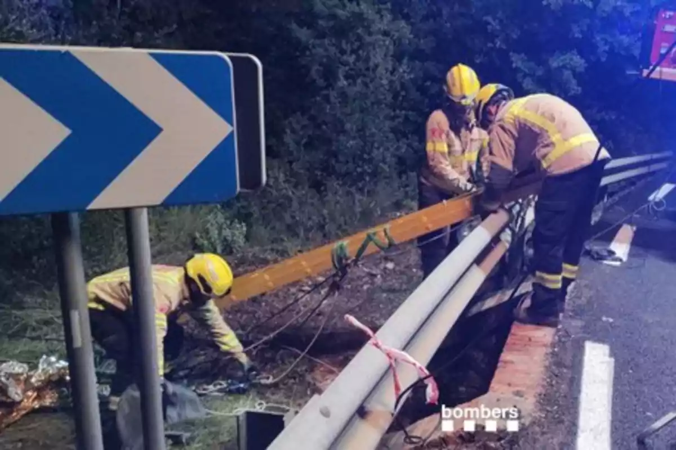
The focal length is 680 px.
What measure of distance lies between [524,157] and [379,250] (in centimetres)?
116

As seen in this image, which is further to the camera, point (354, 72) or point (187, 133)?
point (354, 72)

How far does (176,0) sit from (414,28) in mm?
2611

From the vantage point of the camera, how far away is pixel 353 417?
6.23 feet

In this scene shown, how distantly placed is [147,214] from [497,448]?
175cm

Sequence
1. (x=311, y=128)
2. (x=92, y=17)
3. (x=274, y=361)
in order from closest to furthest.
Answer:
(x=274, y=361) < (x=92, y=17) < (x=311, y=128)

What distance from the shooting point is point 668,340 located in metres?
3.66

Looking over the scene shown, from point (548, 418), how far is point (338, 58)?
207 inches

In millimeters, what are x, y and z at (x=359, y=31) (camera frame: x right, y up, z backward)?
(230, 2055, -7234)

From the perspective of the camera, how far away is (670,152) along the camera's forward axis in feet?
27.8

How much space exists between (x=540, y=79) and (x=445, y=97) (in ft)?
10.1

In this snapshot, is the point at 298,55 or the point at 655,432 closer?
the point at 655,432

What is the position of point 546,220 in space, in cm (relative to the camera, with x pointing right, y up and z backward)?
(129, 3, -421)

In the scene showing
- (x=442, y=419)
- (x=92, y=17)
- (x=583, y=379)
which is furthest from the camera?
(x=92, y=17)

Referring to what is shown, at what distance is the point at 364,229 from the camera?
7.24 m

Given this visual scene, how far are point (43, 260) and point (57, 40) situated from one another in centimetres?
187

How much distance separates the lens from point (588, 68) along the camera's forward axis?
314 inches

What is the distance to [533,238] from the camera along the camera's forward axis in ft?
14.3

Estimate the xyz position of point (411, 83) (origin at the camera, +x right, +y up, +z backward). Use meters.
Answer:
(0.82, 1.59, -7.63)

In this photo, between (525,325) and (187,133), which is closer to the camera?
(187,133)

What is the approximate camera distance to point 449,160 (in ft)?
17.1

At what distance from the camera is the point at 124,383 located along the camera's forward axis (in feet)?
12.4

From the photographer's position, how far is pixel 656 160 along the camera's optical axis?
820cm
